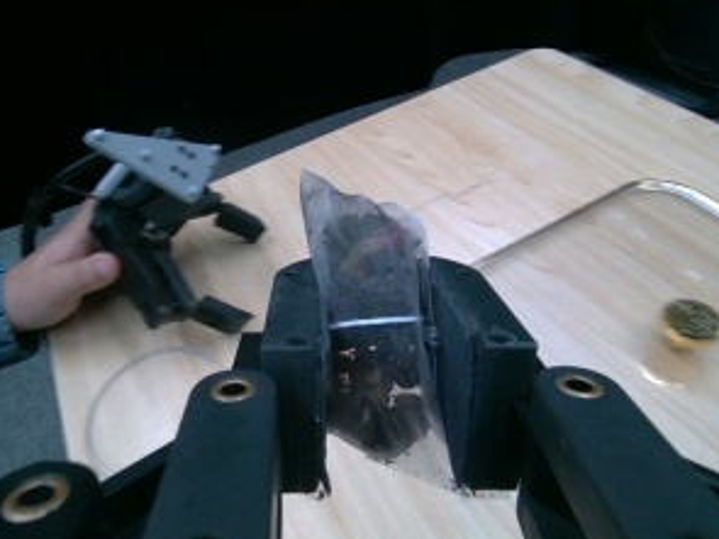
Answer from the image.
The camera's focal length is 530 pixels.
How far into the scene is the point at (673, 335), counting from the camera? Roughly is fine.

Its depth is about 326 millimeters.

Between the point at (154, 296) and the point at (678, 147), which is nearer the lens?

The point at (154, 296) is closer.

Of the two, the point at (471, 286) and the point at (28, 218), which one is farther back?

The more distant is the point at (28, 218).

